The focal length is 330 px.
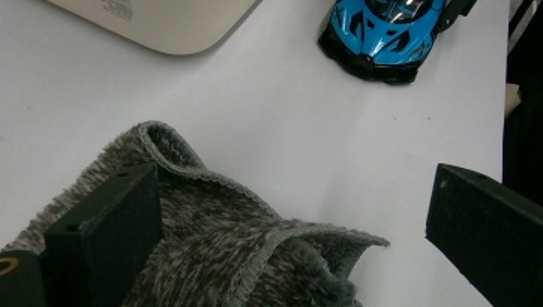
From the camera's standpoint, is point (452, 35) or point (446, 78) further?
point (452, 35)

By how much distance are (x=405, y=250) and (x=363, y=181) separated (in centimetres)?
4.0

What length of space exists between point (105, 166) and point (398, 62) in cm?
17.2

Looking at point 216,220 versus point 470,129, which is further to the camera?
point 470,129

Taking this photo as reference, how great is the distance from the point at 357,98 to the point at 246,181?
8.9 centimetres

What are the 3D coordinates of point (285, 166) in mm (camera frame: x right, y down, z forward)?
(7, 7, 174)

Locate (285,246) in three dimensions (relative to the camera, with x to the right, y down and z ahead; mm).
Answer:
(5, 35, 121)

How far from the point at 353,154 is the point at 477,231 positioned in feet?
0.342

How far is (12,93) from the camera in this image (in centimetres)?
17.6

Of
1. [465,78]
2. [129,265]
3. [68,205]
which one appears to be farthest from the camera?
[465,78]

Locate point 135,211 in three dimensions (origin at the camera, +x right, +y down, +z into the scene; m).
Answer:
(-0.032, 0.014, 0.076)

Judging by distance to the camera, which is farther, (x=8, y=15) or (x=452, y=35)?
(x=452, y=35)

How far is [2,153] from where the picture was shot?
159 mm

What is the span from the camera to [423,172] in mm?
182

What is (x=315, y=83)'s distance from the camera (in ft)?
0.669

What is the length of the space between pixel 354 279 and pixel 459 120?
0.123 metres

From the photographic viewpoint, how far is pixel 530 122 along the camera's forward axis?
314 mm

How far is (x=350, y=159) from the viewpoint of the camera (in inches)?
7.10

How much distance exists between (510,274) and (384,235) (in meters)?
0.092

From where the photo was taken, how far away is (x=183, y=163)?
14.2 centimetres

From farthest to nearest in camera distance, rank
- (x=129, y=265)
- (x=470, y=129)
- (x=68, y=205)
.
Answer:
1. (x=470, y=129)
2. (x=68, y=205)
3. (x=129, y=265)

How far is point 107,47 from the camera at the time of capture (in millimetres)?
199

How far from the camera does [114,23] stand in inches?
7.09
